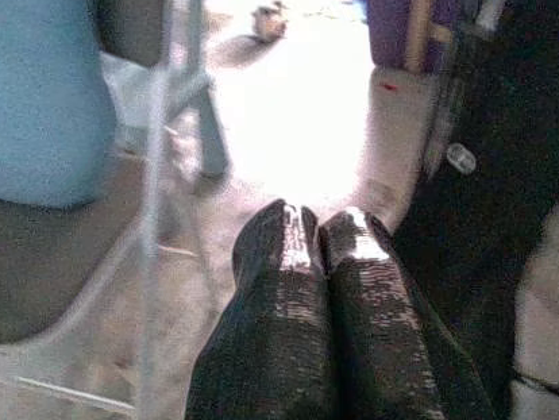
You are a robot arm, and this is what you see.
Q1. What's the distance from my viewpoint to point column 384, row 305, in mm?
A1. It's 66 millimeters away.

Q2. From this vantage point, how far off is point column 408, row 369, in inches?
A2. 2.3 inches from the camera.

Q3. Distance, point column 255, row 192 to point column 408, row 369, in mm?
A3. Estimated: 1301 millimeters.

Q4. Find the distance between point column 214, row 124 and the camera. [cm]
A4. I'd say 131.7 centimeters.

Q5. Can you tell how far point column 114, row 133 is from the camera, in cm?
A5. It's 65.9 centimeters away.

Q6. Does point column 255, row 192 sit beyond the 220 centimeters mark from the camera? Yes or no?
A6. no

